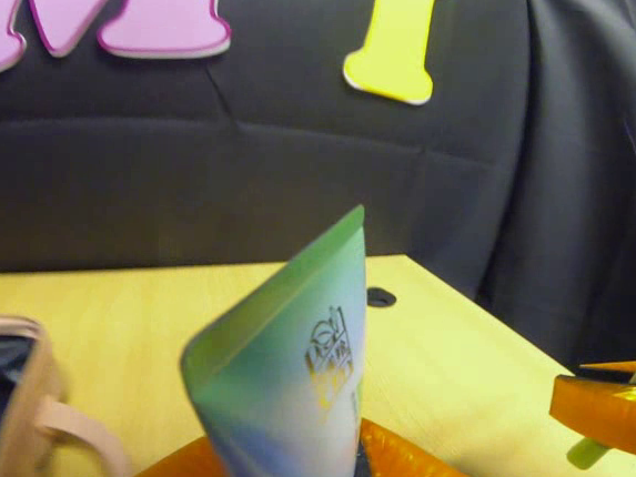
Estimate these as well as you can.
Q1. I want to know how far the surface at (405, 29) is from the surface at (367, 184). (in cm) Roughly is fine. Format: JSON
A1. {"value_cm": 28}

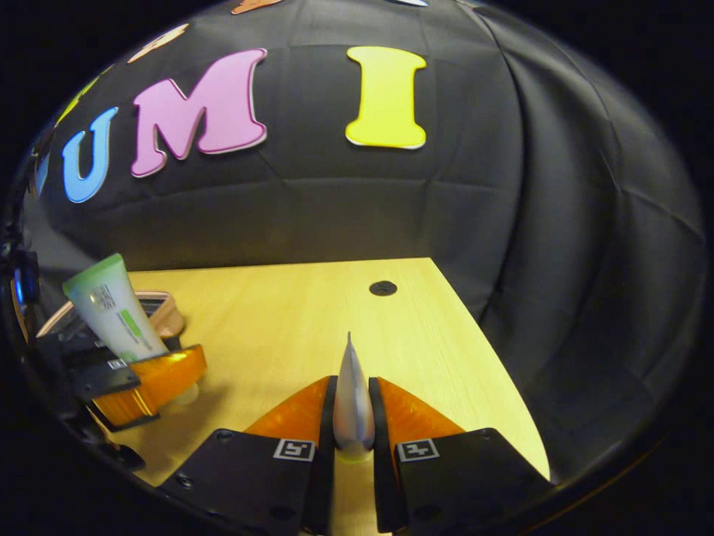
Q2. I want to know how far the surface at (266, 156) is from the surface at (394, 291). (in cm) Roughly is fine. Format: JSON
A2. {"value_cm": 39}

